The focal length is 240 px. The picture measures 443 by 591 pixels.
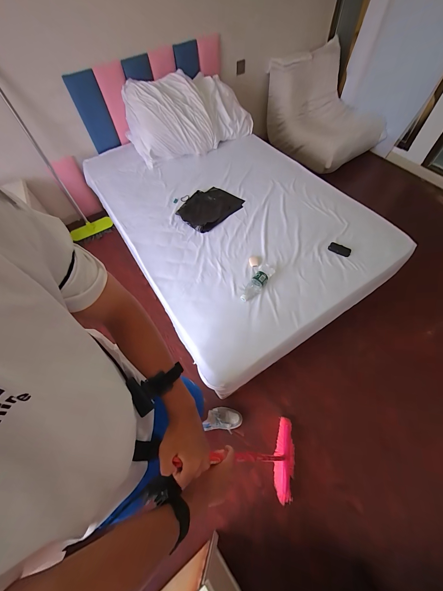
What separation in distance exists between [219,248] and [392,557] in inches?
60.55

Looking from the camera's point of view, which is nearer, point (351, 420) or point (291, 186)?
point (351, 420)

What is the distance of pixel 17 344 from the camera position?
20.5cm

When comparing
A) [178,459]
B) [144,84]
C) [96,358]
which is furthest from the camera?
[144,84]

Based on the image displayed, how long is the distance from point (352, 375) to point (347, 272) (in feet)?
1.899

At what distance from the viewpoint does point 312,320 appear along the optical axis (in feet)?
3.686

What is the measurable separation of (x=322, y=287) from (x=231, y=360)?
0.588m

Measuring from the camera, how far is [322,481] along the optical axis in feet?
3.706

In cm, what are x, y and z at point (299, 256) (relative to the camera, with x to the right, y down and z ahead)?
(41.6, -20.6, 127.1)

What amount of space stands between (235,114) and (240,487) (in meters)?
2.653

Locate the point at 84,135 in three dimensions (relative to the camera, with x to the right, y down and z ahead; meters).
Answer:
(-1.080, -1.264, 1.885)

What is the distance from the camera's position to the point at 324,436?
119.8cm

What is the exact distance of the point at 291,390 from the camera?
133.8 cm

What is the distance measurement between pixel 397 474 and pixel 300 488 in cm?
44.7

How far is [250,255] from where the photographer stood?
133.9 centimetres

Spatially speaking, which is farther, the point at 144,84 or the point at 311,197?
the point at 144,84

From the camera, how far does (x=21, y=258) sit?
0.732ft

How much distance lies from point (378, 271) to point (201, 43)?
2.328 m

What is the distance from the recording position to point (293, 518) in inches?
42.43

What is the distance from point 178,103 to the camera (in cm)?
178.2

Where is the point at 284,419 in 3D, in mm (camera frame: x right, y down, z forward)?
(332, 648, 1250)

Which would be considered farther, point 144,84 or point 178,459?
point 144,84

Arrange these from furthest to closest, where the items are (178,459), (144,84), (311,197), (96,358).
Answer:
(144,84) > (311,197) > (178,459) > (96,358)
